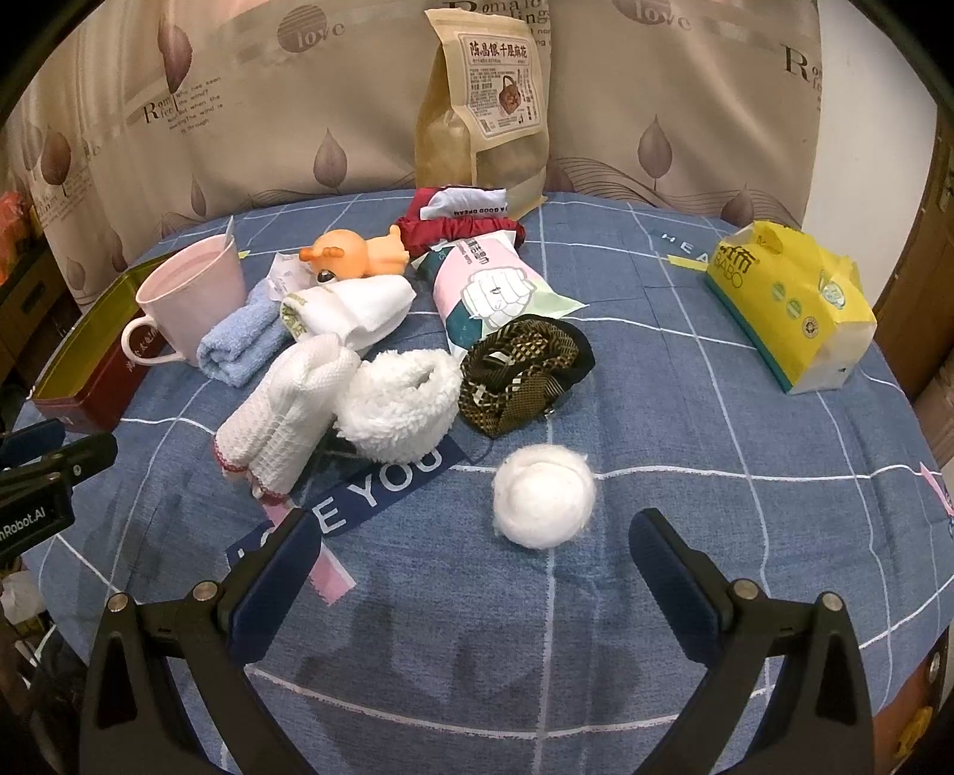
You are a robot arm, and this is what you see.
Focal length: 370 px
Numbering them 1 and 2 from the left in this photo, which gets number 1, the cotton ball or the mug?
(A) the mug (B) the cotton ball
A
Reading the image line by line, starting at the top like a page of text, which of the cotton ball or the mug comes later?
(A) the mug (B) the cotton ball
B
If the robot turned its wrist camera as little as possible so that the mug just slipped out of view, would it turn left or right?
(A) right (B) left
A
